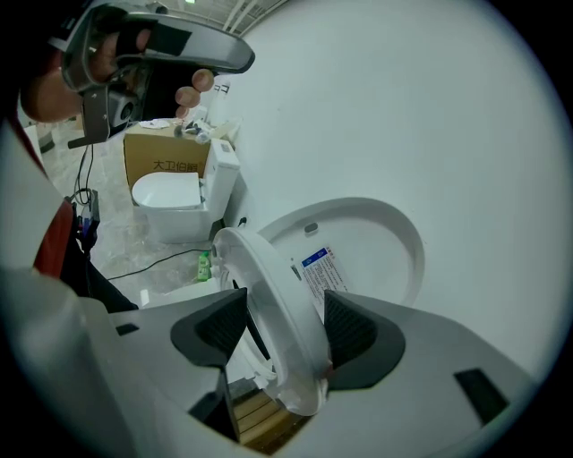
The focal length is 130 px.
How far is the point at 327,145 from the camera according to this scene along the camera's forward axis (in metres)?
0.374

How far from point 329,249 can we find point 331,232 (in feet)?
0.140

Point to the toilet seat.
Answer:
[260,267]

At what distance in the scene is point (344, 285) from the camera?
28.6 centimetres

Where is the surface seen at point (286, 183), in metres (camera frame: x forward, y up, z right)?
(0.520, 0.167, 0.000)

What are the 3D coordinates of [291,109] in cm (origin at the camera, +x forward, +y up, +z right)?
(48.1, 51.0, 2.0)

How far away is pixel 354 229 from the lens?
0.288 m

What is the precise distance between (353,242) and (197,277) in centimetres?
96.0

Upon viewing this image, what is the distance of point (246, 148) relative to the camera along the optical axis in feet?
2.589

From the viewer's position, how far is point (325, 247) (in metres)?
0.327

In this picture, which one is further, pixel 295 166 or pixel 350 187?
pixel 295 166

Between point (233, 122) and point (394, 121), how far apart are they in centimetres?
106.5

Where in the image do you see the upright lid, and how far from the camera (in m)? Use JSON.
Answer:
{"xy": [377, 241], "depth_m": 0.255}

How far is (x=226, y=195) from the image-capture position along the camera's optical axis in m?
0.742

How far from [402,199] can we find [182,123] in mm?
1439

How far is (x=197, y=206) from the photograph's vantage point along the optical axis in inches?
27.70

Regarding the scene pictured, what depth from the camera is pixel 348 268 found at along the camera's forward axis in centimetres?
28.6

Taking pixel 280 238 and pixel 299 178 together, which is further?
pixel 299 178

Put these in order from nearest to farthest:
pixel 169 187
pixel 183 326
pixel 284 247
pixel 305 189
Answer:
pixel 183 326, pixel 284 247, pixel 305 189, pixel 169 187
